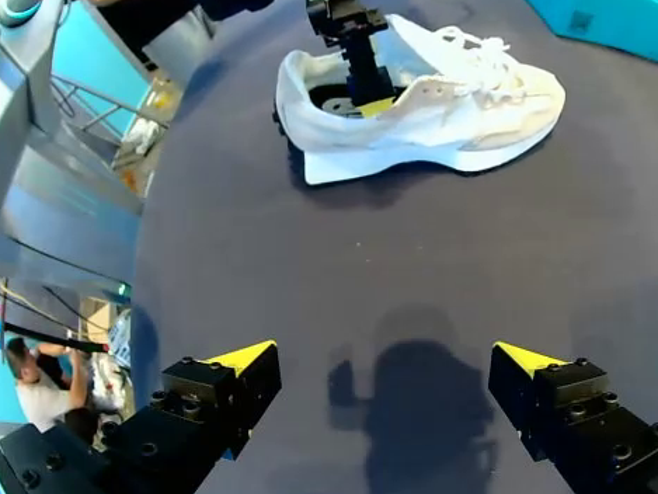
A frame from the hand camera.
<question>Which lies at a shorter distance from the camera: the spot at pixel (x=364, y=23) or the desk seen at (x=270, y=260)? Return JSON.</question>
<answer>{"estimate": "spot at pixel (x=364, y=23)"}</answer>
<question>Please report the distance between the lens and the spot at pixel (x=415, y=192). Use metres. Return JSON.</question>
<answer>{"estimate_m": 0.263}</answer>
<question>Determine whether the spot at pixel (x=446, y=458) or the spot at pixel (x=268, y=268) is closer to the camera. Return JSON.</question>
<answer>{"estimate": "spot at pixel (x=446, y=458)"}</answer>
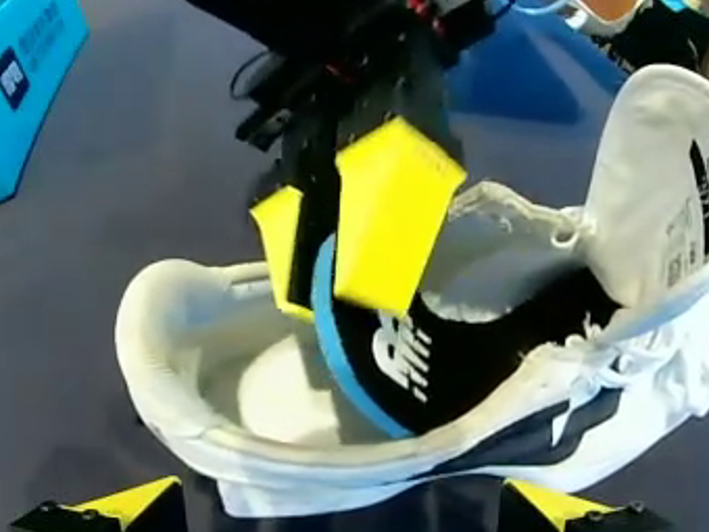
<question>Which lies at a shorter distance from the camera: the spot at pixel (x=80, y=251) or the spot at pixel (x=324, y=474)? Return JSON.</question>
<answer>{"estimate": "spot at pixel (x=324, y=474)"}</answer>
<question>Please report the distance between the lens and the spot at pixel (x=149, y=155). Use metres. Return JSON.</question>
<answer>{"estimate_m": 0.316}</answer>
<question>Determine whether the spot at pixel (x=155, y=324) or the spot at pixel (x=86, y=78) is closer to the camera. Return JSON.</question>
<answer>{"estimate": "spot at pixel (x=155, y=324)"}</answer>
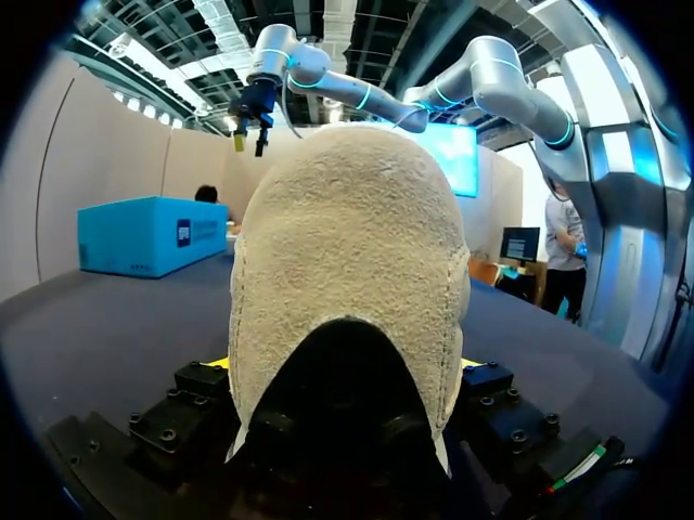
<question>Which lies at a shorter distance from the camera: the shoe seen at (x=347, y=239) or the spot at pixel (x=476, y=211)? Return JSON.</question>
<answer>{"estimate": "shoe seen at (x=347, y=239)"}</answer>
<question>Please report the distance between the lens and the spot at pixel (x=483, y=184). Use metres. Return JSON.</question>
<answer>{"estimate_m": 2.072}</answer>
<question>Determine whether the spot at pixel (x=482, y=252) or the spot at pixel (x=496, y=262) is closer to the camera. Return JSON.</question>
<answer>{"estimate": "spot at pixel (x=482, y=252)"}</answer>
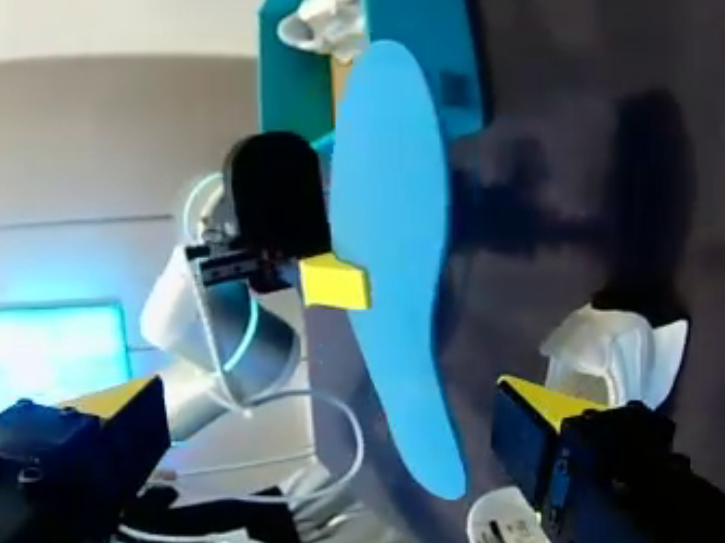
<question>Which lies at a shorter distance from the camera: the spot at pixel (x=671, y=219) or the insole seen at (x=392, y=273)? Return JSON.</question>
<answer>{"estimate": "insole seen at (x=392, y=273)"}</answer>
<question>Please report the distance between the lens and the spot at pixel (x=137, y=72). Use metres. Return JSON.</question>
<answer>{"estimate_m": 1.395}</answer>
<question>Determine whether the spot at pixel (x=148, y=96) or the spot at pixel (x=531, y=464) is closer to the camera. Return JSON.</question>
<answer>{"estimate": "spot at pixel (x=531, y=464)"}</answer>
